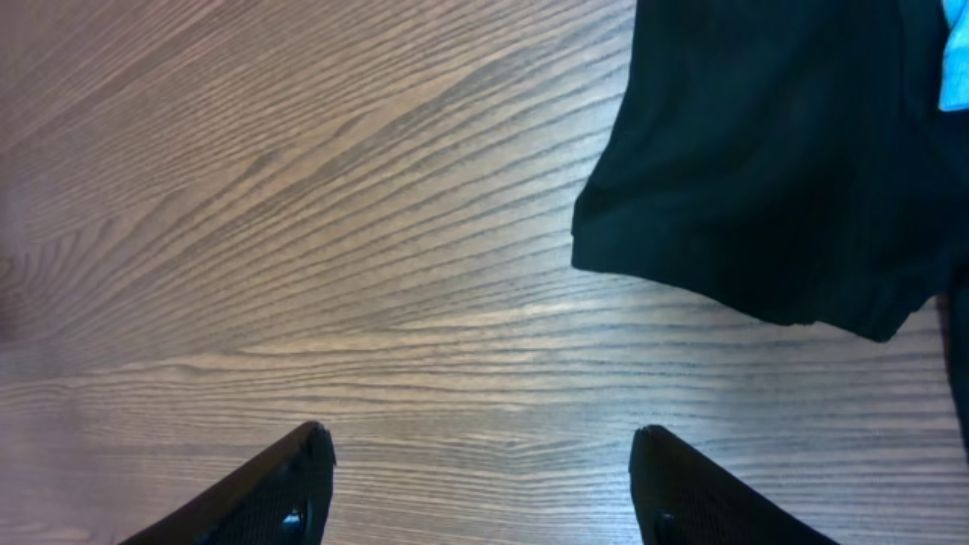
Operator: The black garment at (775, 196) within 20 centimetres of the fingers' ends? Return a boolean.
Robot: true
